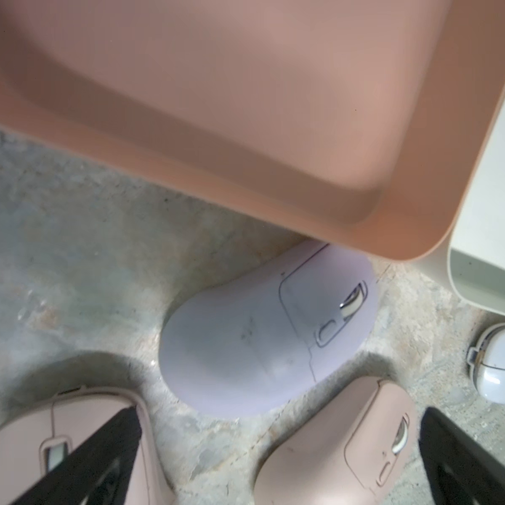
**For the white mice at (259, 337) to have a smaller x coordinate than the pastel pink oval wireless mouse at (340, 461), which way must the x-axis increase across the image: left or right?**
Right

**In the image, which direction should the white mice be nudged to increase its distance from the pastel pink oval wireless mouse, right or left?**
Left

